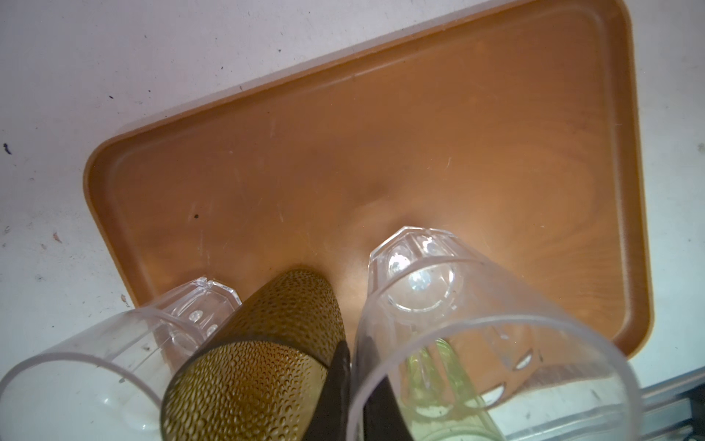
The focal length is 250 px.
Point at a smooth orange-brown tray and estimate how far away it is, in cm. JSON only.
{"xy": [468, 129], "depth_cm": 17.8}
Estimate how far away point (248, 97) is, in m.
0.167
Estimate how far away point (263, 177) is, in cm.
17.9
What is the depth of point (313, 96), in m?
0.171
